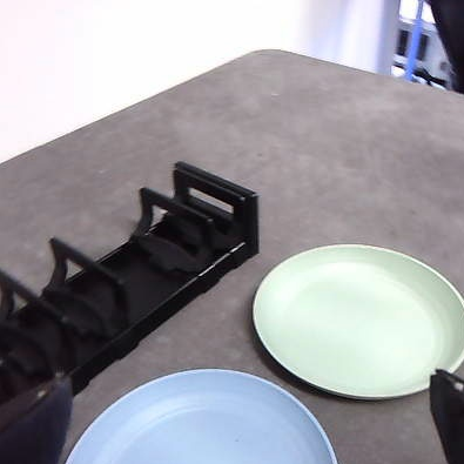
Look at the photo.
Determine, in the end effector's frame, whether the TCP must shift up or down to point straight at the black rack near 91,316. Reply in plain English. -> Shift down.
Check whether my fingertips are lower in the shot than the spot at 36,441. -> No.
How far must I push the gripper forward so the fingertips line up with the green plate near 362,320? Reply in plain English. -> 36.0 centimetres more.
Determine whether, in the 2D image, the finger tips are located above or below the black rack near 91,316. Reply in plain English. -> The finger tips appear below the black rack near 91,316 in the 2D image.
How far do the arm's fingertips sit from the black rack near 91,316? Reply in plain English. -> My estimate: 40.4 centimetres.
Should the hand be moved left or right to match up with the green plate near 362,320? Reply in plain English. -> The answer is right.
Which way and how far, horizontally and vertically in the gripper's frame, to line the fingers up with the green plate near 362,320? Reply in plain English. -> You'd move 10.8 centimetres right and 14.5 centimetres down.
